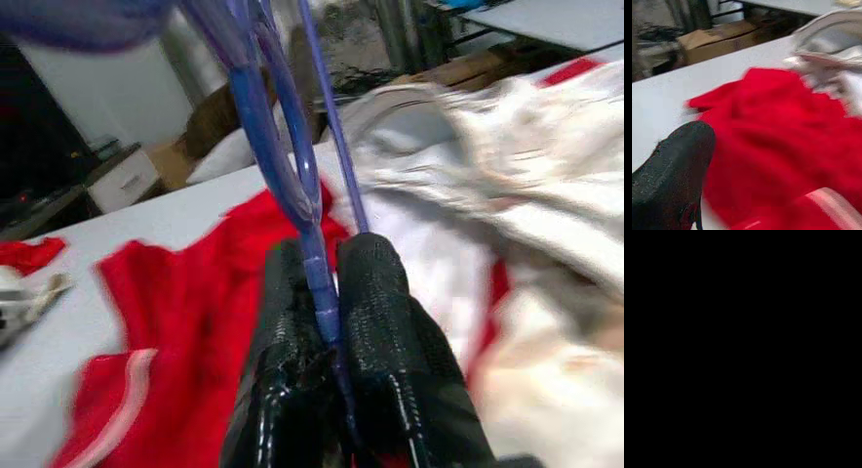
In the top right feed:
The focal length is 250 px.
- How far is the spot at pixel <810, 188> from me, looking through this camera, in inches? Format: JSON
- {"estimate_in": 7.2}
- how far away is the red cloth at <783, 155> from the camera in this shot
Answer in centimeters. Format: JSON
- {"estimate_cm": 20.9}
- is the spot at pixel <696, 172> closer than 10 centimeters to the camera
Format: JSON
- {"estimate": true}
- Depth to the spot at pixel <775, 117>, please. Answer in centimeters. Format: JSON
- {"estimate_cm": 26.0}
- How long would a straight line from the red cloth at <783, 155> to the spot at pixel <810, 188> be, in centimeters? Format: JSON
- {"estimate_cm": 3.8}
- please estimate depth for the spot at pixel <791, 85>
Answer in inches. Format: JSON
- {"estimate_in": 12.0}
